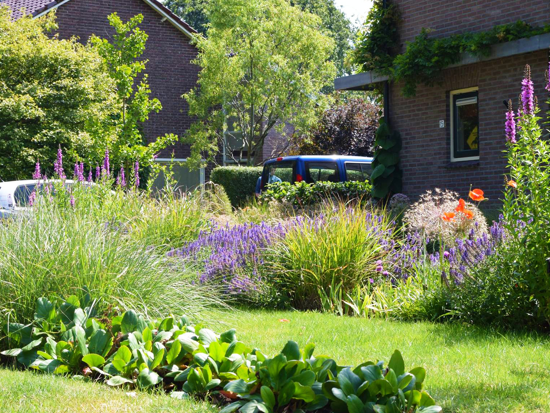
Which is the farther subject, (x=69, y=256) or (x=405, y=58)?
(x=405, y=58)

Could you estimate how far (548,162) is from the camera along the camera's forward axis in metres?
5.55

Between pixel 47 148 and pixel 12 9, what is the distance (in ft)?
35.8

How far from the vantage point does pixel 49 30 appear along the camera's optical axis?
78.8ft

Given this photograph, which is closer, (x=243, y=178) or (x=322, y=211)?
(x=322, y=211)

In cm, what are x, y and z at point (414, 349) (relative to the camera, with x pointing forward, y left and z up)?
(514, -103, -105)

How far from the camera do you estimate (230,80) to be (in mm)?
24330

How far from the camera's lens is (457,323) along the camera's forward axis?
6193 mm

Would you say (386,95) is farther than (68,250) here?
Yes

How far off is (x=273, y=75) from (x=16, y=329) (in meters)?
20.8

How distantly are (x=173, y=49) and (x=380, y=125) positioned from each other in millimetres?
15545

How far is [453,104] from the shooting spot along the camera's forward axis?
12.9 m

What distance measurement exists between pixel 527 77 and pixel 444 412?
3.21 meters

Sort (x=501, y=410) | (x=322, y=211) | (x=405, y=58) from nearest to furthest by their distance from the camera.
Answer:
(x=501, y=410) → (x=322, y=211) → (x=405, y=58)

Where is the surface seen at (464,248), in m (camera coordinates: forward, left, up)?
(6.80, -1.83, -0.41)

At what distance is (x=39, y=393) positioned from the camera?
3.87 metres

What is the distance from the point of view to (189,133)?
84.9 ft

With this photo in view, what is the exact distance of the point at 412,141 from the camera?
13.4 meters

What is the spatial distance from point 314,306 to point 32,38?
1573 cm

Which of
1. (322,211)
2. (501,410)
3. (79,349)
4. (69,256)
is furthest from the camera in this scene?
(322,211)

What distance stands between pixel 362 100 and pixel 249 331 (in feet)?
78.2

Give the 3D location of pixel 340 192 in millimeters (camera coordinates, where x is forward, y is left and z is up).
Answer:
(14335, -1340, 292)

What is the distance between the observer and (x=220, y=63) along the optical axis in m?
24.3
